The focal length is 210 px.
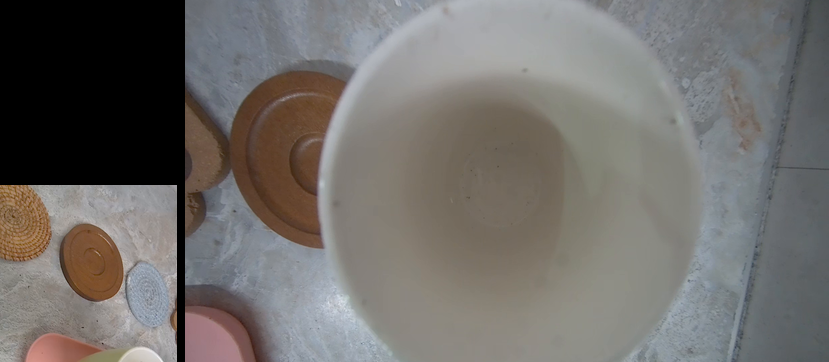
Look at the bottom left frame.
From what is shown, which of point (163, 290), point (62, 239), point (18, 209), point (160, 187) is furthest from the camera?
point (160, 187)

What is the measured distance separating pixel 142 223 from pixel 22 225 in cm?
25.1

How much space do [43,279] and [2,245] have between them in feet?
0.197

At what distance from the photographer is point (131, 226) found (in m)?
0.420

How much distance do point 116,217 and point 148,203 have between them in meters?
0.114

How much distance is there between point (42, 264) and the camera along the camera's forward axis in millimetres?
283

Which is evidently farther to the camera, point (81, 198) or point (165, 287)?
point (165, 287)

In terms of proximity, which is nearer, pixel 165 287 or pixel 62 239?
pixel 62 239

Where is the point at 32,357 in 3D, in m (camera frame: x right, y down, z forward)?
(-0.066, 0.091, 0.230)

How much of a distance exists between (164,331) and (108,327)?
0.133 m

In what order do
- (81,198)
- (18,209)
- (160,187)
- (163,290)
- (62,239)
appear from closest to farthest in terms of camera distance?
(18,209), (62,239), (81,198), (163,290), (160,187)

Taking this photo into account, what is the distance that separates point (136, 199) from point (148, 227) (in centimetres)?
5.6

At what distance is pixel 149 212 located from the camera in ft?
1.536

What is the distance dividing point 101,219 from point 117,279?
0.100 meters

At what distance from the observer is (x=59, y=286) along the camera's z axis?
28.7 cm

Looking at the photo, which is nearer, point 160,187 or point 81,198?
point 81,198

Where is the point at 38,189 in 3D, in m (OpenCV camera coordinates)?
(-0.072, -0.105, 0.319)

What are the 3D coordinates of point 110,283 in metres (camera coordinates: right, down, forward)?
(0.032, 0.016, 0.332)

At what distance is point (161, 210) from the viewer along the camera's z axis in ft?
1.630

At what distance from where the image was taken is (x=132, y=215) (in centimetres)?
43.1

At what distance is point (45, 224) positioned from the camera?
0.983ft

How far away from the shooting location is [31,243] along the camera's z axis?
27.7 centimetres

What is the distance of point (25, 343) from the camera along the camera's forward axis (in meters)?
0.234
